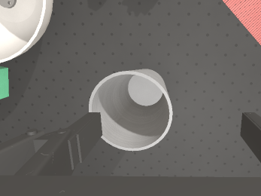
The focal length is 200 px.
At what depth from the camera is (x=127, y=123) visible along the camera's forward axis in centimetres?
24.7

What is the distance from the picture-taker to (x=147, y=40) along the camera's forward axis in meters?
0.272

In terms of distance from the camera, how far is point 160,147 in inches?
12.36

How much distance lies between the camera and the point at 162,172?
0.326 meters

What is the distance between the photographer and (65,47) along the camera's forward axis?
0.993 ft

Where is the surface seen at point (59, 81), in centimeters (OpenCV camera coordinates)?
(-10.3, -2.6, 31.9)

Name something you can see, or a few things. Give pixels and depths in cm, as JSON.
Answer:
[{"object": "cup", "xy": [132, 109], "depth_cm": 27.9}]

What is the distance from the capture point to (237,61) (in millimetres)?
251

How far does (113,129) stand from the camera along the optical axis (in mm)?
225

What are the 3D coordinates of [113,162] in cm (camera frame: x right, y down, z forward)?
(-2.5, 10.7, 34.0)

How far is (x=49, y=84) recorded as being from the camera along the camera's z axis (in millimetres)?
325
